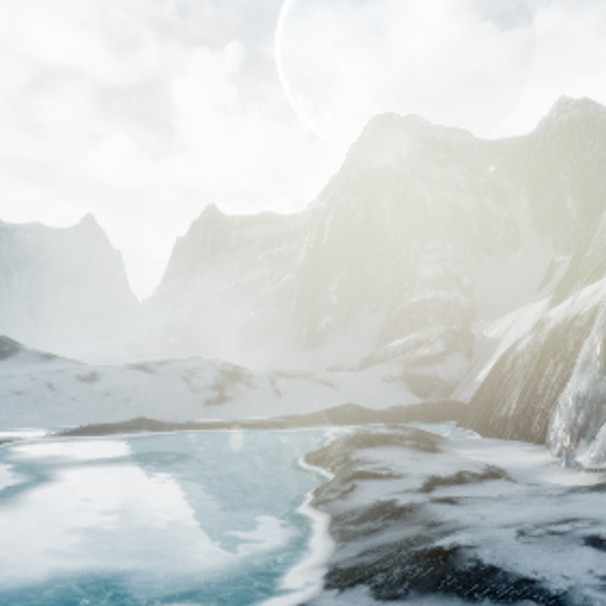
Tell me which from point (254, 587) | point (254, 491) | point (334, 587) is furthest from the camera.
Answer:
point (254, 491)

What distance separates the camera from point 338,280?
6897 cm

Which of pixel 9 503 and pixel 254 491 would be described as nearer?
pixel 9 503

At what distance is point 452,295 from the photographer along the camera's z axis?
58.7 meters

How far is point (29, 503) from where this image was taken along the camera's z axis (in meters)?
19.5

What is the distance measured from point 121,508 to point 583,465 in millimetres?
13320

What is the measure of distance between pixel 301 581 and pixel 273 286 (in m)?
62.5

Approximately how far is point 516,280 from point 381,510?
170 feet

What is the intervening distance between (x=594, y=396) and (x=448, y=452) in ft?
17.3

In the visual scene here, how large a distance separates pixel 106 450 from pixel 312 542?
15768 mm

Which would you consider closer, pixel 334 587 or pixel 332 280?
pixel 334 587

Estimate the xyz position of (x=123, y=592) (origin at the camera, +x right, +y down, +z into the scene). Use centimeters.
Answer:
(-302, 474, 1313)

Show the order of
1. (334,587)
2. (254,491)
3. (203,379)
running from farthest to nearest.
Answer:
(203,379), (254,491), (334,587)

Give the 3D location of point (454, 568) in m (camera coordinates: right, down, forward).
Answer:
(2.36, 3.93, 11.55)

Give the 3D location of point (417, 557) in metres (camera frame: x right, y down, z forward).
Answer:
(1.87, 3.91, 11.98)

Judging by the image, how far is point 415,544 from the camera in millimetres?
12702

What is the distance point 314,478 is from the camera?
22.7 meters

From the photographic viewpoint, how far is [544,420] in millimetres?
26545

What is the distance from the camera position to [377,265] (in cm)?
6865

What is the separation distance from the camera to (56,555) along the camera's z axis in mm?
15521

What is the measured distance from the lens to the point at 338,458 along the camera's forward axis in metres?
23.4

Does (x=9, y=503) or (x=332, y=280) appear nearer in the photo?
(x=9, y=503)

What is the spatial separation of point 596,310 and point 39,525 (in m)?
20.7
